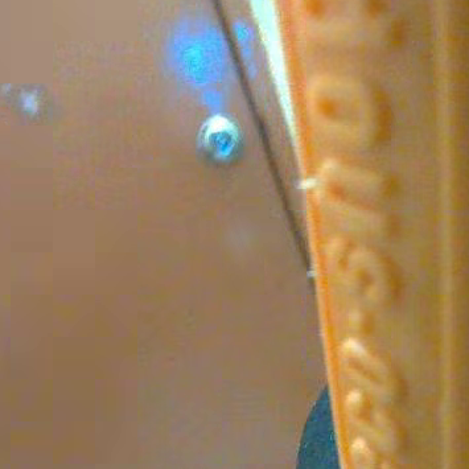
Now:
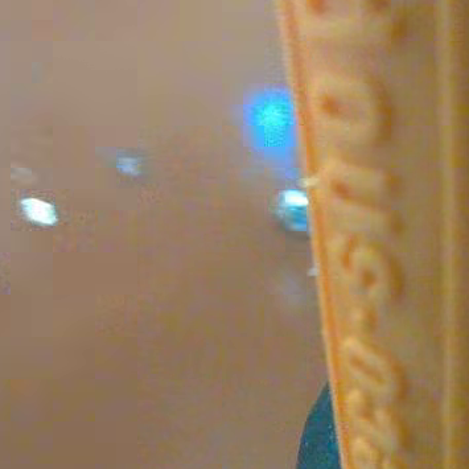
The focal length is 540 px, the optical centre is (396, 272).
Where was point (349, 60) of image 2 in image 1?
moved
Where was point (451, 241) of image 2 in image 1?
moved
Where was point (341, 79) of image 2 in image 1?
moved
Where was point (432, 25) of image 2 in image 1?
moved
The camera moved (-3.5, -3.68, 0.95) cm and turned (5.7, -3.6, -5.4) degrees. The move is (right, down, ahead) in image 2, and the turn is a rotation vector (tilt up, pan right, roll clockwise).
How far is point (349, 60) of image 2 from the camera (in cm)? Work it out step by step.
Match in image 1: it moved, so can't triangulate
Depth by eye: about 4.7 cm
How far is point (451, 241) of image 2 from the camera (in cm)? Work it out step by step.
Match in image 1: it moved, so can't triangulate
Depth by eye: about 5.0 cm
